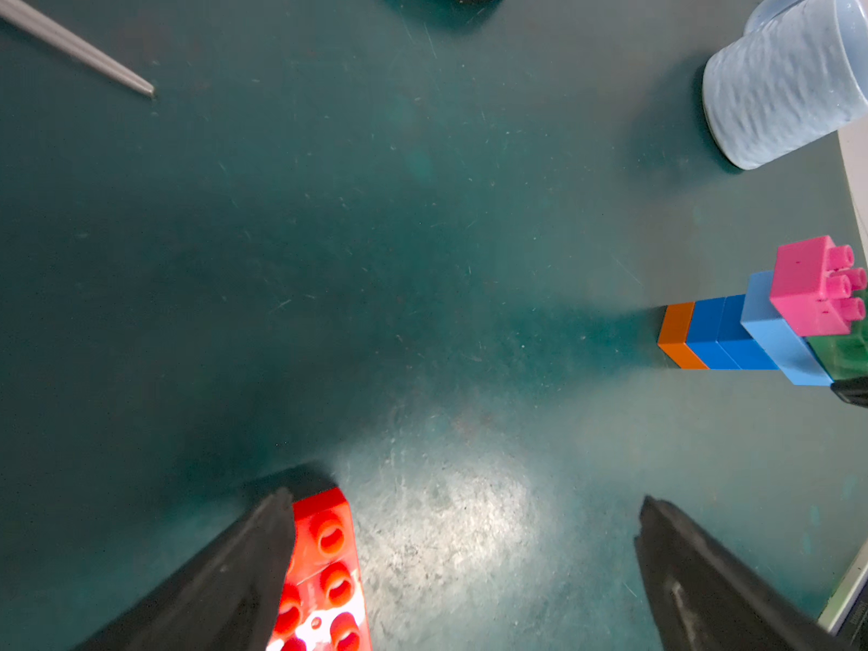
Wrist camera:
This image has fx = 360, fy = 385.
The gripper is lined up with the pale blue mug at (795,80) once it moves 230 mm to the right and 112 mm up.
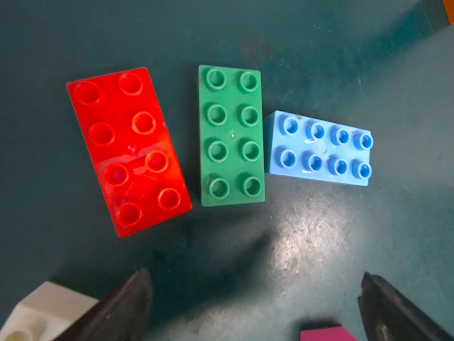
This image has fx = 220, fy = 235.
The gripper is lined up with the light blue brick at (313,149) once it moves 30 mm to the right and 41 mm up.
